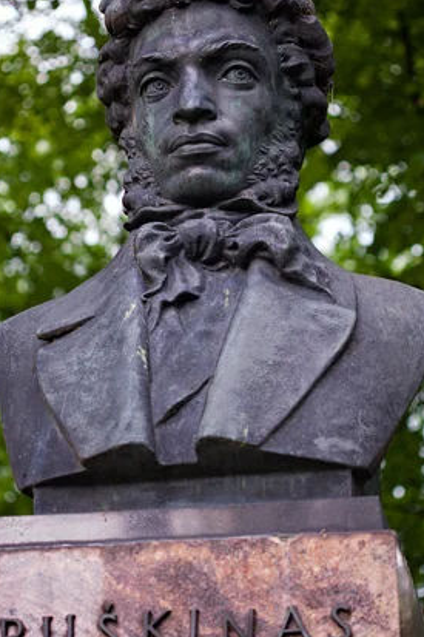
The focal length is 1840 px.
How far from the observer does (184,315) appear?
20.1ft

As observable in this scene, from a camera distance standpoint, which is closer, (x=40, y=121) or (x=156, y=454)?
(x=156, y=454)

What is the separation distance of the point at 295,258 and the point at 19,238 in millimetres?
8813

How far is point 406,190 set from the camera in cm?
1117

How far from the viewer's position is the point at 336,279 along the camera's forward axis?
6290mm

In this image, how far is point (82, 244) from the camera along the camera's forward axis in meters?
14.9

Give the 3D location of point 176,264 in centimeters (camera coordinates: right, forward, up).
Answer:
(-12, 624, 18)

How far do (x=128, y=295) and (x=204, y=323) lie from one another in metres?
0.31

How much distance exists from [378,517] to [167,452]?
714mm

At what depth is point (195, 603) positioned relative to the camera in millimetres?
5488

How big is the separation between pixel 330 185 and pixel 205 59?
351 inches

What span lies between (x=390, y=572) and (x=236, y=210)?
5.04 ft

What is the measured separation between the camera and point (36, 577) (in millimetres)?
5657

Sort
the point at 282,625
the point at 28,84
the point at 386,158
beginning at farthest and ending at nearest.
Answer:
the point at 28,84
the point at 386,158
the point at 282,625

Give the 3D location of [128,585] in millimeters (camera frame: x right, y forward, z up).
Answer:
(-250, 5549, -801)

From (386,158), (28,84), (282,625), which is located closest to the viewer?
(282,625)

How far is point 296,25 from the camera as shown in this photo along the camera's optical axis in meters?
6.62

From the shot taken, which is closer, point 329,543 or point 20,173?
point 329,543

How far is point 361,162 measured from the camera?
12005mm

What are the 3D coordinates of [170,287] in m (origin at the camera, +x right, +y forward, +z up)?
(-0.14, 6.18, 0.10)

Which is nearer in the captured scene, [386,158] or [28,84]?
[386,158]

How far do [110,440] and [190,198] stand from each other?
39.1 inches

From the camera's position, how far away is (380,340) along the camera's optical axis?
6.04 metres
